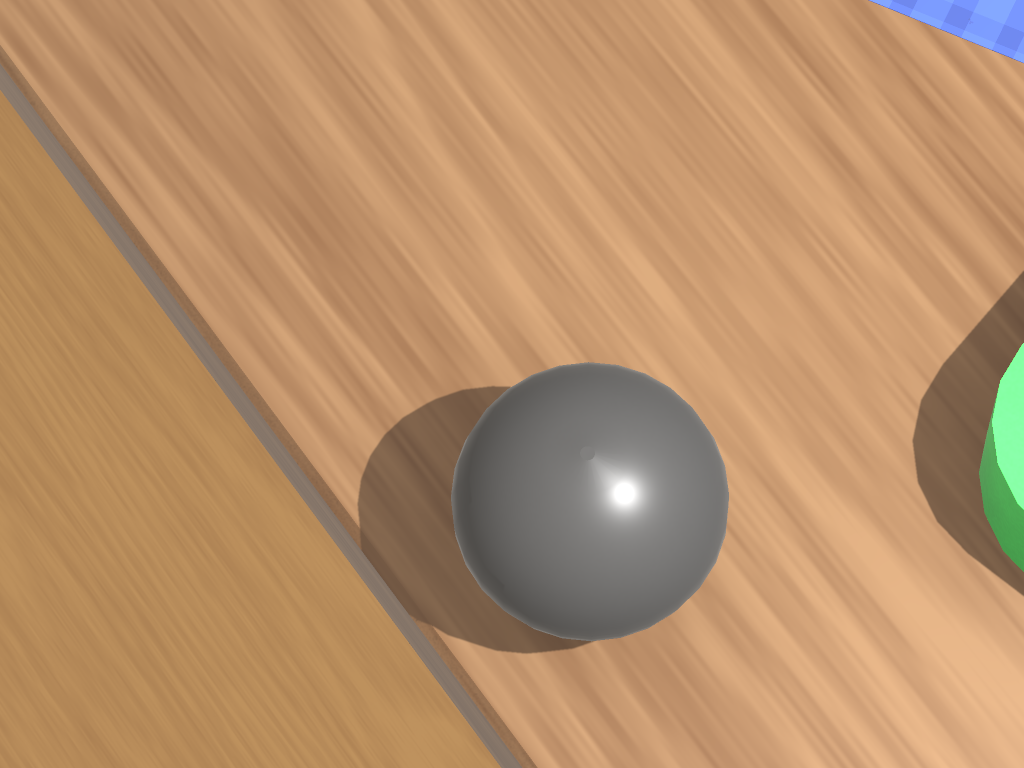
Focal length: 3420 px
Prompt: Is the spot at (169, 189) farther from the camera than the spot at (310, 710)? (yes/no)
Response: No.

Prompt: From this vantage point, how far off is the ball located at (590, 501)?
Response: Roughly 0.594m.

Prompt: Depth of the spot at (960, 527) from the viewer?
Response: Roughly 0.641m.

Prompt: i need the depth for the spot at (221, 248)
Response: Roughly 0.668m.

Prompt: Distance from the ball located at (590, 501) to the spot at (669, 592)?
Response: Roughly 0.024m.

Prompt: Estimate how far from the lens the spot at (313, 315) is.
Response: Roughly 0.662m.

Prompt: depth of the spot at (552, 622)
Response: Roughly 0.607m.

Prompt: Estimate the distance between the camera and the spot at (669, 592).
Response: Roughly 0.605m.

